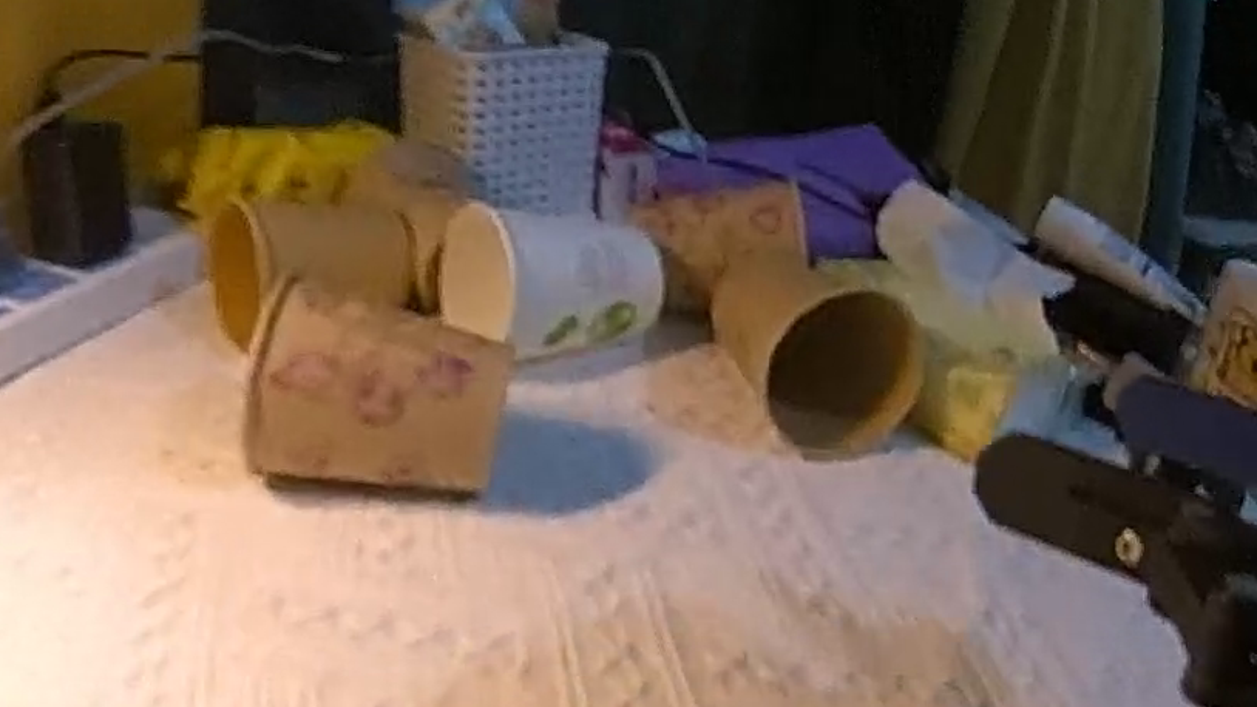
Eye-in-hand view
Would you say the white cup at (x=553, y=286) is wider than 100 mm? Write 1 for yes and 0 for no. 0
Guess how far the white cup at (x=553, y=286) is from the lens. ~381 mm
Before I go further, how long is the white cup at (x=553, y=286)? ~98 mm
